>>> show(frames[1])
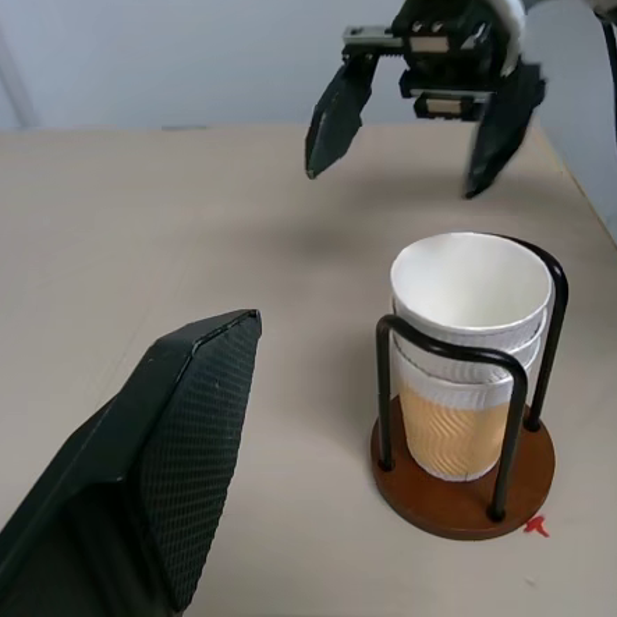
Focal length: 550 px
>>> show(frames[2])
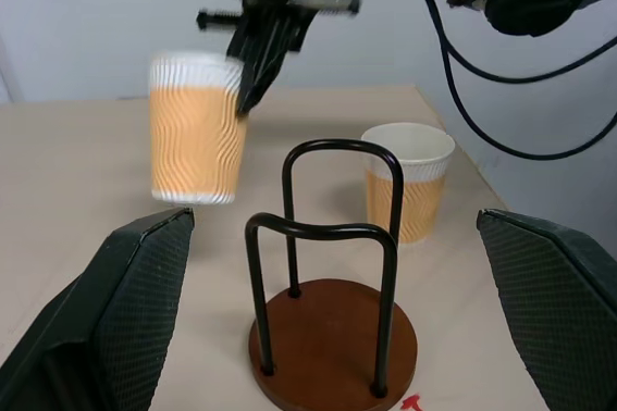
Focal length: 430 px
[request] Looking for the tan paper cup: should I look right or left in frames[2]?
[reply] Left
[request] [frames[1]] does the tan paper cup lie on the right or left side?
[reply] Right
